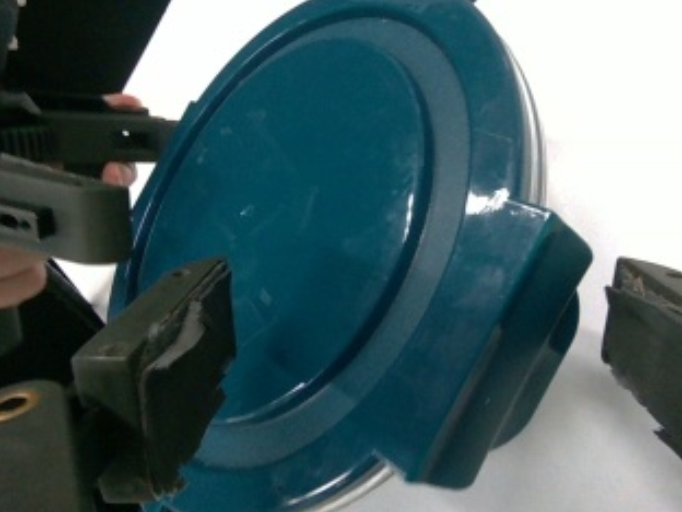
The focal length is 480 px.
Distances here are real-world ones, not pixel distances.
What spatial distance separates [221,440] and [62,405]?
0.05 meters

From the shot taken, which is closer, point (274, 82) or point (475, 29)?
point (475, 29)

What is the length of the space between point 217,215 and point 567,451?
11.9 centimetres

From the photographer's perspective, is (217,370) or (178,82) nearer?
(217,370)

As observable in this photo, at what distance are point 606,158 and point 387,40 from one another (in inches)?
2.97

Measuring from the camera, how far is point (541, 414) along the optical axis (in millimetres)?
128

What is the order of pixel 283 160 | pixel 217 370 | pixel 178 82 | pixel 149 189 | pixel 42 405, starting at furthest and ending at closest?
pixel 178 82, pixel 149 189, pixel 283 160, pixel 217 370, pixel 42 405

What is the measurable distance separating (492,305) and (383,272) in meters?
0.03

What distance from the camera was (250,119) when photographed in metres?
0.15

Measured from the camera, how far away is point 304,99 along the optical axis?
133mm

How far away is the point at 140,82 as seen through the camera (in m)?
0.44

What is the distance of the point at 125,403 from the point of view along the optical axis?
65mm

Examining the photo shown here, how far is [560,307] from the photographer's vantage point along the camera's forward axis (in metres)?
0.08

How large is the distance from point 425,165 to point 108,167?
6.51 inches

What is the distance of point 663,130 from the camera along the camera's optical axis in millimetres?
130

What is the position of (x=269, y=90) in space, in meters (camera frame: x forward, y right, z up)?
(0.147, -0.021, 0.050)

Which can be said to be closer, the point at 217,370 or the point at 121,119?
the point at 217,370

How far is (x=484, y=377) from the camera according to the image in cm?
7.7

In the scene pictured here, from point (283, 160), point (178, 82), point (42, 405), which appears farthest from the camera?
point (178, 82)

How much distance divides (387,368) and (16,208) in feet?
0.35

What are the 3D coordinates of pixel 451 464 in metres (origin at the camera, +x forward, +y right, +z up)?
(0.079, 0.019, -0.035)

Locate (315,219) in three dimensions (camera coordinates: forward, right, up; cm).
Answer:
(11.5, -0.6, 0.9)

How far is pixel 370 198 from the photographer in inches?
4.13
